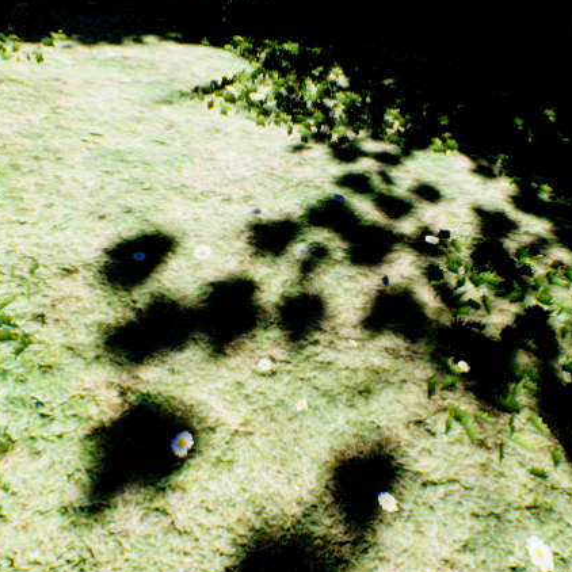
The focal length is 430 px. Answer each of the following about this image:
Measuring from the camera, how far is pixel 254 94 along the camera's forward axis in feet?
13.8

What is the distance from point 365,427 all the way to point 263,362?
1.60 ft

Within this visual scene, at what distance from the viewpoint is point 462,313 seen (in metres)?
2.30

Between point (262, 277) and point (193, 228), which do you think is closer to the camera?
point (262, 277)

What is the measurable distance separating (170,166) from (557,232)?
9.28 feet

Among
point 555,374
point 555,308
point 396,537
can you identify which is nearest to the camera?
point 396,537

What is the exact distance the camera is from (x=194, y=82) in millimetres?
4204

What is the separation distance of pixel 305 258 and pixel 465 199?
1.58m

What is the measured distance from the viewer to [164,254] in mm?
2353

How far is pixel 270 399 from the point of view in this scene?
184 centimetres

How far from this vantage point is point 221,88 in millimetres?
4182

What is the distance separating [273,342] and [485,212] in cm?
207

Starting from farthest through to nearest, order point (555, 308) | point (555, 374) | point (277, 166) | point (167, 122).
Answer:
point (167, 122) → point (277, 166) → point (555, 308) → point (555, 374)

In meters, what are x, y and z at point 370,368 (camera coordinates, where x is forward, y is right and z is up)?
(2.00, 0.38, -0.36)

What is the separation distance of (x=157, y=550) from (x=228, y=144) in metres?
2.70

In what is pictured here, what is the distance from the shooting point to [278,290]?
89.3 inches

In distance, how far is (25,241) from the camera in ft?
7.50

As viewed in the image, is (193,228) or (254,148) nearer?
(193,228)

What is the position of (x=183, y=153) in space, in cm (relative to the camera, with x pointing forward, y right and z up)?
(311, -75, 98)

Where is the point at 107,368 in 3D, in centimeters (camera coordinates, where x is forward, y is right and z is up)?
(187, -74, -33)

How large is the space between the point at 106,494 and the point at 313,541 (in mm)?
703

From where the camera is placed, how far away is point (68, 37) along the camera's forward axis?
4.62m

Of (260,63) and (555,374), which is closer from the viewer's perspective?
(555,374)
